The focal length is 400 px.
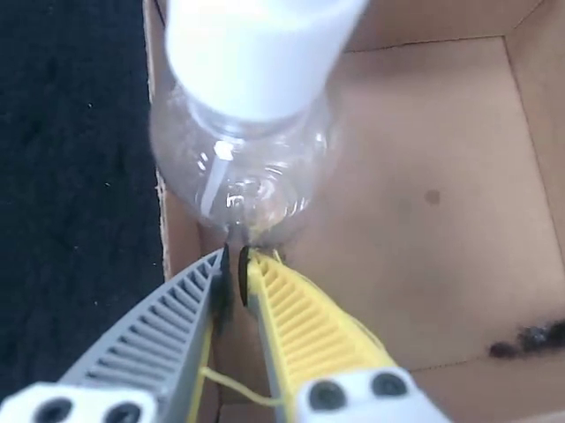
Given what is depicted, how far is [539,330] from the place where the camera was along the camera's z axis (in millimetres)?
167

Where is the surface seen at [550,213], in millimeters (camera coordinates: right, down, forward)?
(124, 3, 178)

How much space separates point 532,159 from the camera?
0.18 metres

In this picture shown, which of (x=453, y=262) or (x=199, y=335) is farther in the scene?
(x=453, y=262)

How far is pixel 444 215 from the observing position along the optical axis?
0.580 feet

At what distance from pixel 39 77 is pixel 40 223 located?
6.9cm

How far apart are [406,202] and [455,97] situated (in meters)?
0.06

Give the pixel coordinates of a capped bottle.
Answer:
(243, 168)

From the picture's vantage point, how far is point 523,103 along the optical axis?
18.8cm

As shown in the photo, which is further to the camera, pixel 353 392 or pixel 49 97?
pixel 49 97

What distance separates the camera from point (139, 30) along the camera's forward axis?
19.4cm

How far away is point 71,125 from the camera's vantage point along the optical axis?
0.596 ft

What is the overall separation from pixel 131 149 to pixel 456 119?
0.490ft

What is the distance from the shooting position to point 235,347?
16.2 cm

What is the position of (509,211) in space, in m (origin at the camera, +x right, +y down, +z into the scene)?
(0.106, 0.003, 0.178)

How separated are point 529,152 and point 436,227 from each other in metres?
0.06

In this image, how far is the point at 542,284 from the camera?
0.17 meters
